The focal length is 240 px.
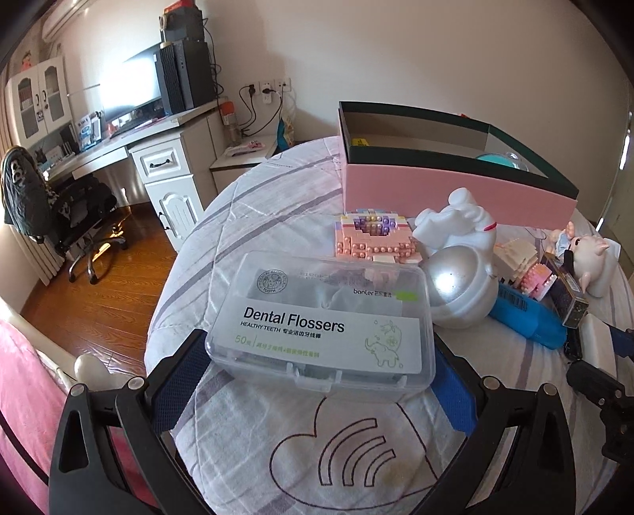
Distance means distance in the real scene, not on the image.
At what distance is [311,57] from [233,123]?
1.847 ft

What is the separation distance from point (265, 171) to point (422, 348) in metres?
0.244

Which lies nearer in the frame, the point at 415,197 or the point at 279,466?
the point at 279,466

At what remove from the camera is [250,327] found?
8.8 centimetres

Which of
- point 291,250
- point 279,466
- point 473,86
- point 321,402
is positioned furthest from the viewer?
point 473,86

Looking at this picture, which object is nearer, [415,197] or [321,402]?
[321,402]

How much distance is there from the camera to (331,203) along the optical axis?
0.205 metres

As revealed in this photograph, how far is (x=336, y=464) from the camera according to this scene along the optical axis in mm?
72

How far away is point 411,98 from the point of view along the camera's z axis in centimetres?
106.8

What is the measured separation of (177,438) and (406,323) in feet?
0.392

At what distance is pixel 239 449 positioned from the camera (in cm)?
7.8

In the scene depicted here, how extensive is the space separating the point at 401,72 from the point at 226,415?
1.499m

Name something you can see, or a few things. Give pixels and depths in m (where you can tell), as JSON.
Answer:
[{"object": "quilted white bed cover", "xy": [277, 448], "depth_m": 0.079}, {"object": "clear plastic dental-flosser case", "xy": [323, 323]}, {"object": "silver dome", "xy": [462, 277], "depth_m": 0.094}, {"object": "pink building-brick model", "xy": [375, 238], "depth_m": 0.140}, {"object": "blue flat packet", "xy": [527, 313]}]

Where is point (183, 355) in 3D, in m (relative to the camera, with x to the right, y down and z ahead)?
(-0.049, 0.036, 0.080)

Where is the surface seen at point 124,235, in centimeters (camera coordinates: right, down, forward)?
(-145.1, -19.5, 148.5)

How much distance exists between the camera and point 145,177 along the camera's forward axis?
2.926ft

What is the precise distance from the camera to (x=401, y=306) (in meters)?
0.091

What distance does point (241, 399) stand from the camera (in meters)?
0.095
